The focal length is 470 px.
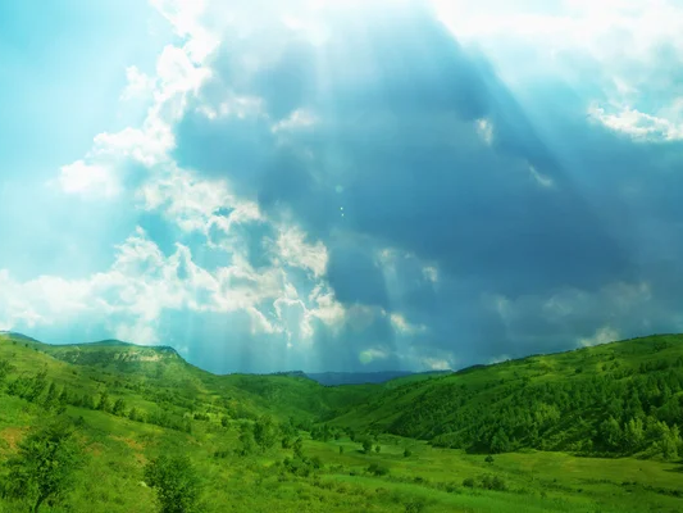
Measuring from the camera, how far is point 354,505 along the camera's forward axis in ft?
207

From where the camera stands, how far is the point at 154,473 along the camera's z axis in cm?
4694

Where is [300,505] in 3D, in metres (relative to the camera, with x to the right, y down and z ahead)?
(-5.21, 32.01, 60.77)

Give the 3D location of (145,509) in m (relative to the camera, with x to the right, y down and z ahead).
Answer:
(-20.17, 25.99, 49.07)

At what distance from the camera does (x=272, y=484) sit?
74708 mm

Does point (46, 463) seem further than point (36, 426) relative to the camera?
No

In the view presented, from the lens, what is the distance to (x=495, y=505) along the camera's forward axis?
68015mm

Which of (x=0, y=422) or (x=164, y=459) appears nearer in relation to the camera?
(x=164, y=459)

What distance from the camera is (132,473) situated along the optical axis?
65.7 m

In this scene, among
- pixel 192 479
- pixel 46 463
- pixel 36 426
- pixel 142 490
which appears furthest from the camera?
pixel 36 426

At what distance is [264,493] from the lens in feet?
220

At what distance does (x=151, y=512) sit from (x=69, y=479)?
37.8ft

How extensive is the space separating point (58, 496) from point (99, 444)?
41.4 metres

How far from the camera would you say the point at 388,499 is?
6829cm

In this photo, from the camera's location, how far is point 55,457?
39.7 m

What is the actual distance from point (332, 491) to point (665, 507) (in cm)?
4997

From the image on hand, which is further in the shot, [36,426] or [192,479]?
[36,426]

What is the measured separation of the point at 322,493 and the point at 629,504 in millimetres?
47817

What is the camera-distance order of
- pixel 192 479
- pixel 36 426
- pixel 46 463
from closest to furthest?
1. pixel 46 463
2. pixel 192 479
3. pixel 36 426

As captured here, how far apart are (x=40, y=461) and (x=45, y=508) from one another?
365 cm

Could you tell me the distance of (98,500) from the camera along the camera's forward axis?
48073mm

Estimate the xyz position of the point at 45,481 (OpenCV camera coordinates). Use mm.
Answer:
(-23727, 17968, 38435)

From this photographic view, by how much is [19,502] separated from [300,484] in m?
47.7
